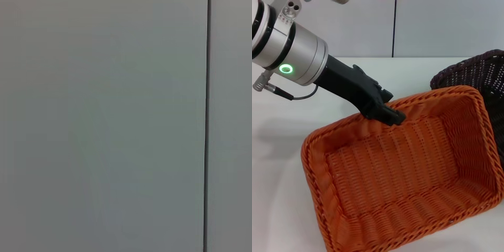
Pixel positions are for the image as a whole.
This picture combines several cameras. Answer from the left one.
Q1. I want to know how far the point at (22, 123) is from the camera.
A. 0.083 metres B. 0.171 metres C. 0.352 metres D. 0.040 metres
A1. C. 0.352 metres

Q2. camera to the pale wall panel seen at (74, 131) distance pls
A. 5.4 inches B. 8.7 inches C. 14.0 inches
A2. C. 14.0 inches

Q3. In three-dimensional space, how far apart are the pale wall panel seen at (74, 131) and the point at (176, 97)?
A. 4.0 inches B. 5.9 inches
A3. A. 4.0 inches

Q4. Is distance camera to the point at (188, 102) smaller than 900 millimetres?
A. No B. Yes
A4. B. Yes

